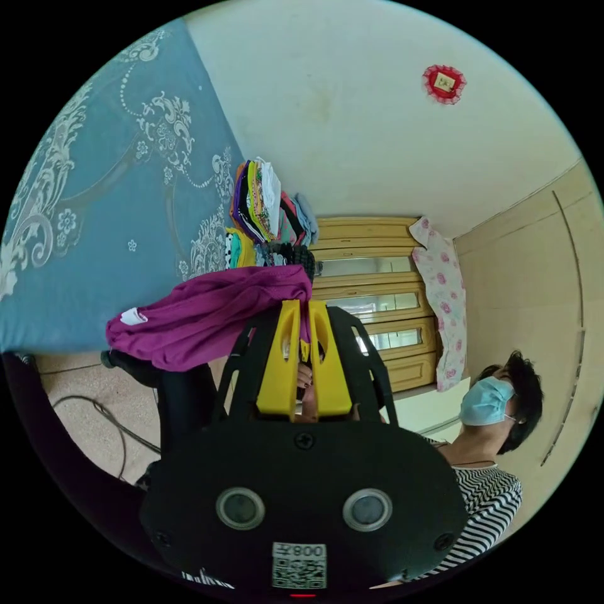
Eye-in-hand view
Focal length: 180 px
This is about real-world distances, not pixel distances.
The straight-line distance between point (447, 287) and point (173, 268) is 371.5 centimeters.
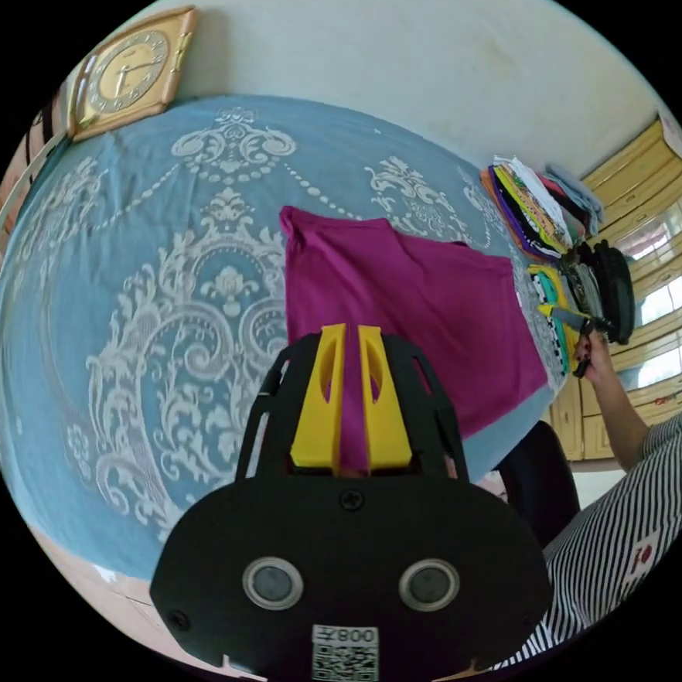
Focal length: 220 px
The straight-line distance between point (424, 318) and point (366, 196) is 42.1 centimeters.
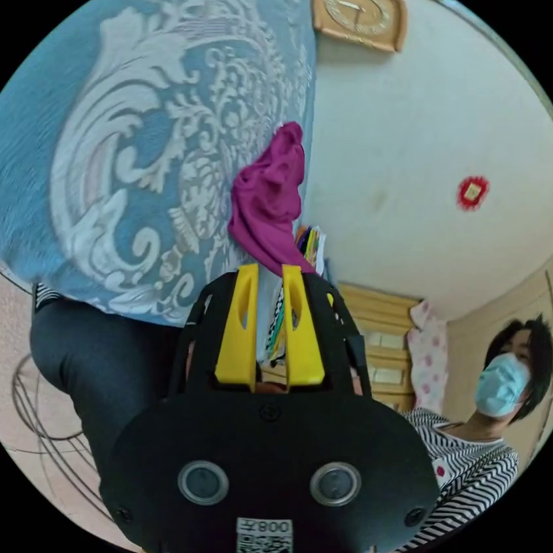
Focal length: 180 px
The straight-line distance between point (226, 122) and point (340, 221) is 220.3 centimeters.
